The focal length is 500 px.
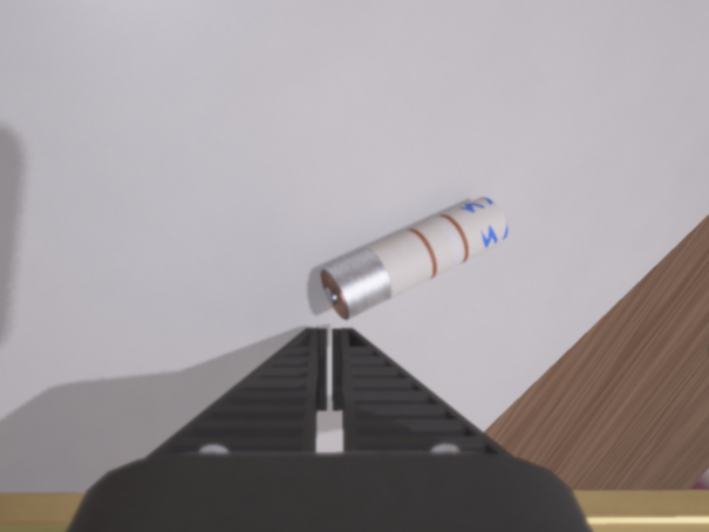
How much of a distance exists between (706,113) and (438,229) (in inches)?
4.92

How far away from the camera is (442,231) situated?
128 mm

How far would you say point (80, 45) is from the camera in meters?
0.079

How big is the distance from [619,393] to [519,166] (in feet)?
0.620

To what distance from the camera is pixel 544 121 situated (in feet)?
0.467

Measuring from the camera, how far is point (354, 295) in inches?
4.66

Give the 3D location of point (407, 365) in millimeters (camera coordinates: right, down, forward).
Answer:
(17, 33, 166)

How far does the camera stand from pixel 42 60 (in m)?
0.077

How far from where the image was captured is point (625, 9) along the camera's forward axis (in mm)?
137

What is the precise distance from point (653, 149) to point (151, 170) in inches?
6.54

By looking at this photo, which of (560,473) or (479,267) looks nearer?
(479,267)

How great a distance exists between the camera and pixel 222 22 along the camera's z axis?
0.288 feet

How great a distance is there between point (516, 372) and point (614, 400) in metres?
0.109

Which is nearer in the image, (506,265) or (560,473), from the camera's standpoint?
(506,265)

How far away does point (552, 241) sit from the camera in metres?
0.174

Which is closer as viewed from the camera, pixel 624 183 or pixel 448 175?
pixel 448 175

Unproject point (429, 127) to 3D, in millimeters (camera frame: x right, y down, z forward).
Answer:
(18, -34, 123)

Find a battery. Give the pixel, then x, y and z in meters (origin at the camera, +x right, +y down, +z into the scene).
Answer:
(413,257), at (0.014, -0.002, 0.124)
